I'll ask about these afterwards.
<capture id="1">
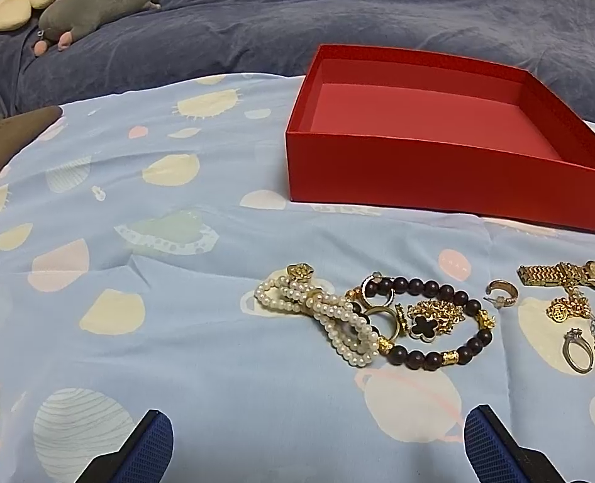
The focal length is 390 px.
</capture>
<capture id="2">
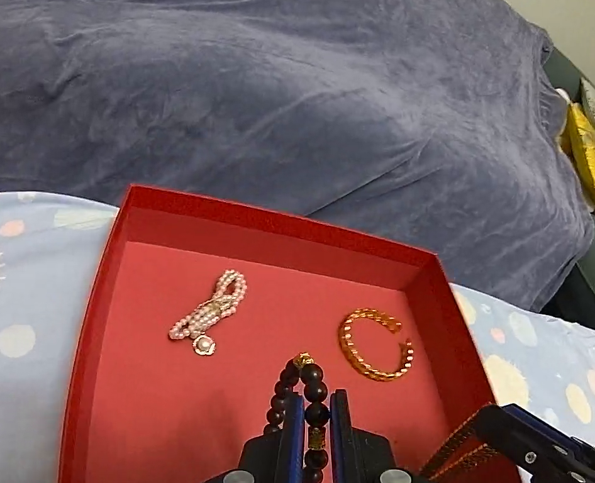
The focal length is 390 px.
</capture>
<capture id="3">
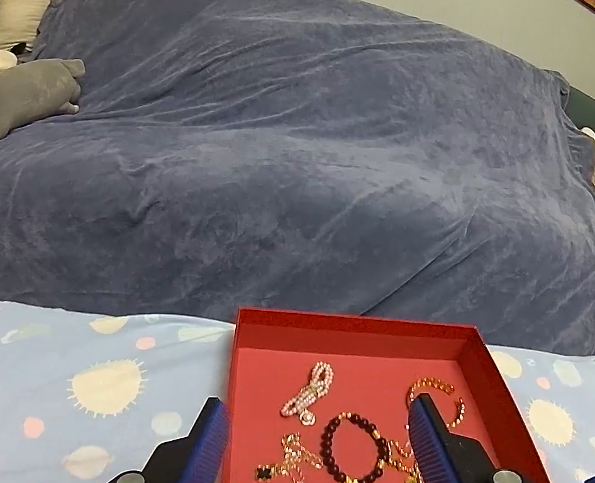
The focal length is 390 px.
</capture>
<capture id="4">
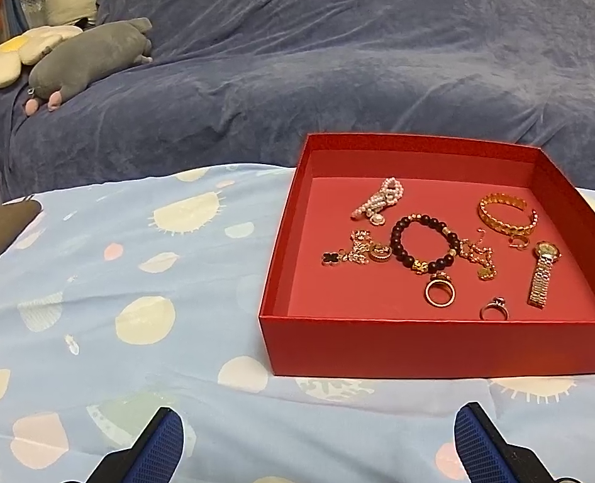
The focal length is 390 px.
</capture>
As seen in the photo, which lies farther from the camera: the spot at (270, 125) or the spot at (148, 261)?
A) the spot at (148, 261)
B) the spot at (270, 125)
B
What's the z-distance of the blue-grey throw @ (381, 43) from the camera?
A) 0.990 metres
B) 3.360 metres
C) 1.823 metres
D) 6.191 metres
A
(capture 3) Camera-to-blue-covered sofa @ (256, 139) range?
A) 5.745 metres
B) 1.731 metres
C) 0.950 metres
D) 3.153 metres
C
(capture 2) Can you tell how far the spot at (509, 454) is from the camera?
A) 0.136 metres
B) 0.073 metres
A
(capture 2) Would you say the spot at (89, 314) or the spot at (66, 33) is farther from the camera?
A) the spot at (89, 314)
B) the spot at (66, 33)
B
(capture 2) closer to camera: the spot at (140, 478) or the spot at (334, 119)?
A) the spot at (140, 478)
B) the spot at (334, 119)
A
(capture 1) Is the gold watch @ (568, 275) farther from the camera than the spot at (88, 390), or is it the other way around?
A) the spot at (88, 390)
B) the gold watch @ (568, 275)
B
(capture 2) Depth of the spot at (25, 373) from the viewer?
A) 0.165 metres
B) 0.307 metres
A
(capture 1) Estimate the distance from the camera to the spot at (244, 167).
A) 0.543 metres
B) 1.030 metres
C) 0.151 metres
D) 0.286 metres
D
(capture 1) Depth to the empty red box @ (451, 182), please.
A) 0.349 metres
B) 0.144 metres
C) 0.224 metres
C
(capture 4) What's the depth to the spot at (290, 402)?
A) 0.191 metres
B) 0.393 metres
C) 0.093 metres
A
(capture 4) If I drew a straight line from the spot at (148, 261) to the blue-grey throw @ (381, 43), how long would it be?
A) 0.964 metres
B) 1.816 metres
A
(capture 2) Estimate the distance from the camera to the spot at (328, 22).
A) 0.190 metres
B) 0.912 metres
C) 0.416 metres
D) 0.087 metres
B
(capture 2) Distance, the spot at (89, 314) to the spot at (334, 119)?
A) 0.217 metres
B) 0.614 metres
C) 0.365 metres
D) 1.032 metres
B
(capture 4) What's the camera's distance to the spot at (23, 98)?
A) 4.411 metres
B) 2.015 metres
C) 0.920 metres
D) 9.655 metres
C
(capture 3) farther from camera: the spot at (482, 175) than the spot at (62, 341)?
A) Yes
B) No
A
